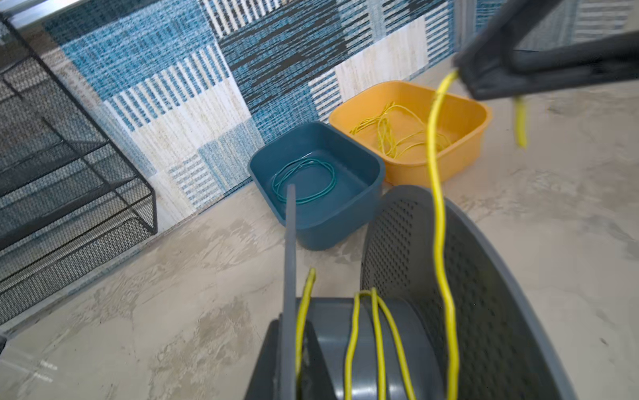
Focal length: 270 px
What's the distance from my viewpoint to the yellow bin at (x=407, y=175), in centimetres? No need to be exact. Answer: Roughly 38 centimetres from the viewpoint.
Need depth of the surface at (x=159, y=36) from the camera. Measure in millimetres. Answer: Approximately 405 millimetres.
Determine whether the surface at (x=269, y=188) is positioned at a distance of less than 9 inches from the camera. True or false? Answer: false
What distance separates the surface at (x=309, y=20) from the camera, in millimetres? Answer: The camera is 514 millimetres from the surface at (x=309, y=20).
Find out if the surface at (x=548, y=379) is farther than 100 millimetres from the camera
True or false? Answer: false
